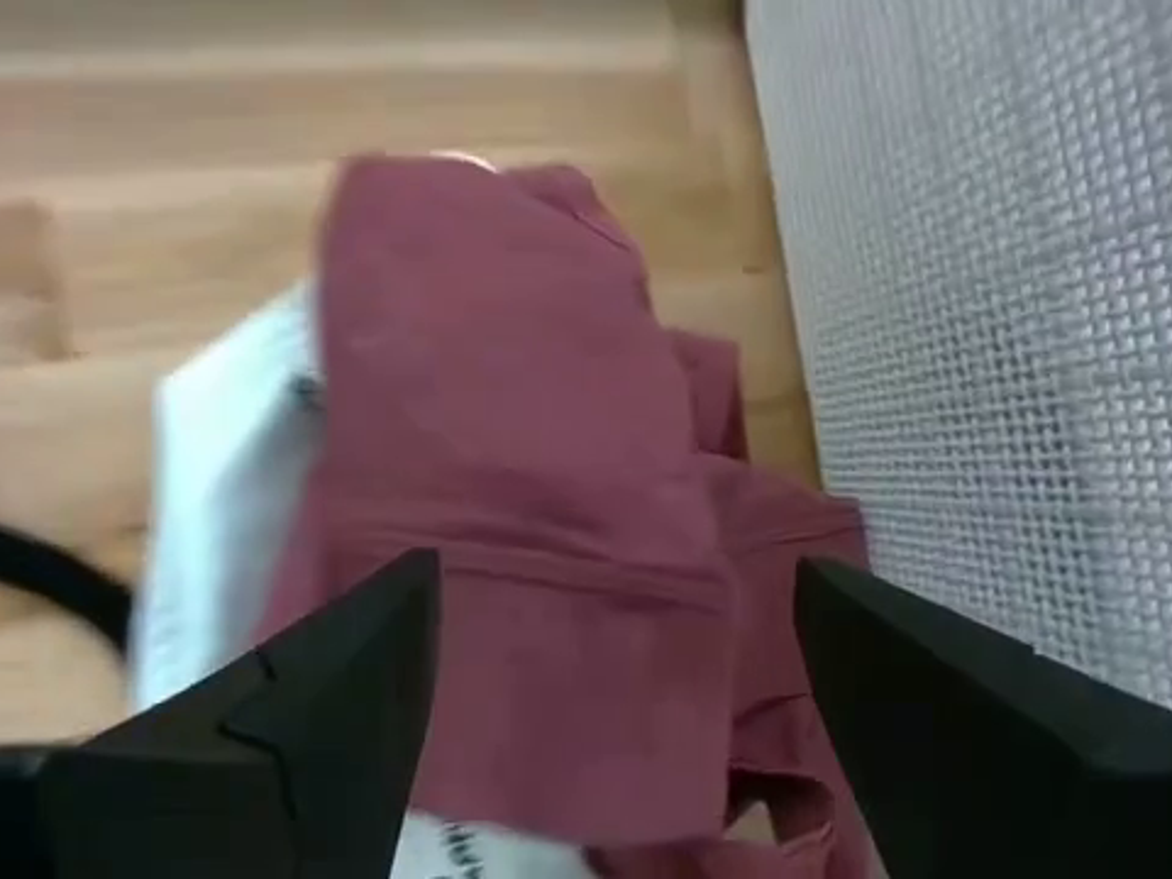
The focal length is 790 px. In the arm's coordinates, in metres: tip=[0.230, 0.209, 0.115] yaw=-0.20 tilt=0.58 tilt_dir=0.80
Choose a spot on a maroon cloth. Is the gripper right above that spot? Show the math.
Maroon cloth: at (521, 489)
Going straight down, the gripper lands at: (526, 574)
Error right in the image ≈ 0.000 m
Error up in the image ≈ 0.016 m
Image right, in the arm's axes = (cos(yaw), sin(yaw)) = (cos(-0.20), sin(-0.20)) = (0.980, -0.199)
Image up, in the arm's axes = (-sin(yaw), cos(yaw)) = (0.199, 0.980)
Move = error right * image right + error up * image up = 0.000 * (0.980, -0.199) + 0.016 * (0.199, 0.980) = (0.003, 0.016) m
Goal = tip + move = (0.230, 0.209) + (0.003, 0.016) = (0.233, 0.225) m
Length of the move = sqrt(0.003^2 + 0.016^2) = 0.016 m
Lined up (within 0.02 m)? 0.016 < 0.02, so yes
